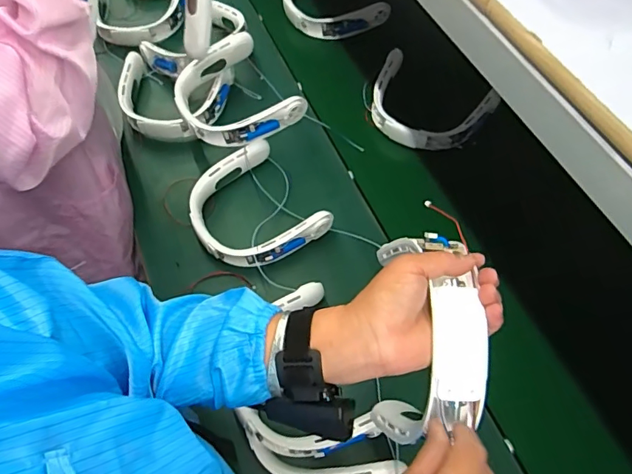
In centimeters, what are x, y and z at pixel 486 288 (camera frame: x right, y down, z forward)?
(13.0, 3.9, 37.1)

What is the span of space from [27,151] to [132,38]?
0.689 metres

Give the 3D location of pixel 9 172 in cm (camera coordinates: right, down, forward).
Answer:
(-32.3, -6.8, 48.4)

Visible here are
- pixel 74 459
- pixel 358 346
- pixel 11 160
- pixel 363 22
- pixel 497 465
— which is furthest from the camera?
pixel 363 22

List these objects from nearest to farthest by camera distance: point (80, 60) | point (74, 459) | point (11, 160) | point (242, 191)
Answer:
point (74, 459)
point (11, 160)
point (80, 60)
point (242, 191)

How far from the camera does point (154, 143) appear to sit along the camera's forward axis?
96.2 cm

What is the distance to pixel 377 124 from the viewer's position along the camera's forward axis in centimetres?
95.4

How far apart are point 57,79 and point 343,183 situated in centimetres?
54.5

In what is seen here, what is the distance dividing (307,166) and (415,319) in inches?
24.40

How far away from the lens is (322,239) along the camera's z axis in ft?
2.781

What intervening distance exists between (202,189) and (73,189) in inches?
8.23

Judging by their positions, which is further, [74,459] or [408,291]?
[408,291]

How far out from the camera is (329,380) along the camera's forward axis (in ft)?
1.222

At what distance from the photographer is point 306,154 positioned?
3.124 feet

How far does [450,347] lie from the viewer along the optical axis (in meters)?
0.369

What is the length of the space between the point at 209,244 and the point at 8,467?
58.2 cm

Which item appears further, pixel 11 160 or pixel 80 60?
pixel 80 60

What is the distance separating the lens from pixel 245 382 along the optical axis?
37.3 centimetres

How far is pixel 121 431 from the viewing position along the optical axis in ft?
0.884

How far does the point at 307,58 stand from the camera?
1.143m

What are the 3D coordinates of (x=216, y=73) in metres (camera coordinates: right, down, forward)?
(-0.199, -0.325, 0.936)

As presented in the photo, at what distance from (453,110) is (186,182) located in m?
0.528

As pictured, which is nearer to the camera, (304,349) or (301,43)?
(304,349)
